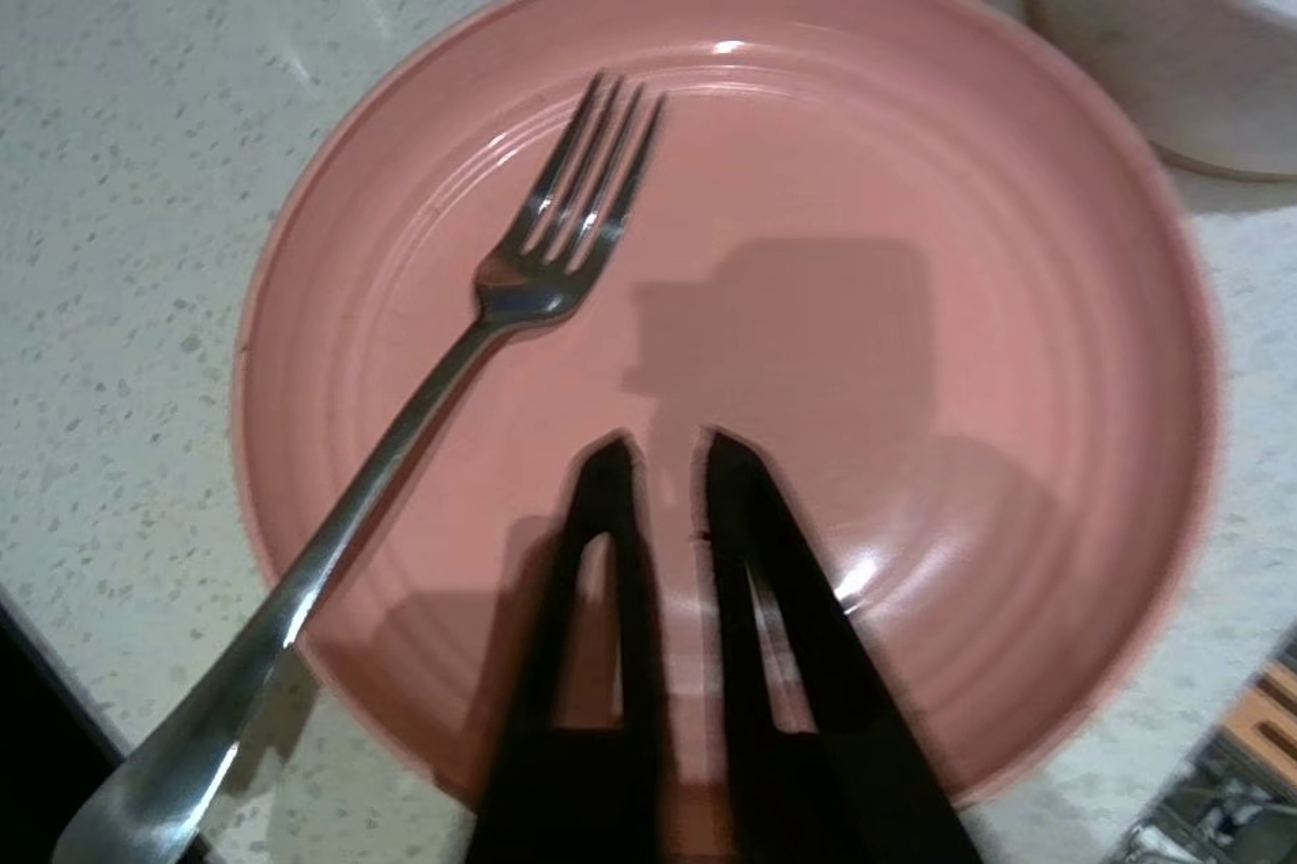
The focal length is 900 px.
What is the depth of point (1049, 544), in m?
0.18
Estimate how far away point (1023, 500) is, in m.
0.18
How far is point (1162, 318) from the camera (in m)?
0.17
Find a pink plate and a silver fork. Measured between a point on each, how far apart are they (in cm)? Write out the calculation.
Pink plate: pixel (868, 274), depth: about 19.3 cm
Silver fork: pixel (409, 434), depth: about 19.6 cm
Difference in the image plane: about 10.6 cm
Depth difference = 19.6 - 19.3 = 0.3 cm
Total distance = sqrt(difference in the image plane^2 + depth difference^2) = sqrt(10.6^2 + 0.3^2) = 10.6 cm
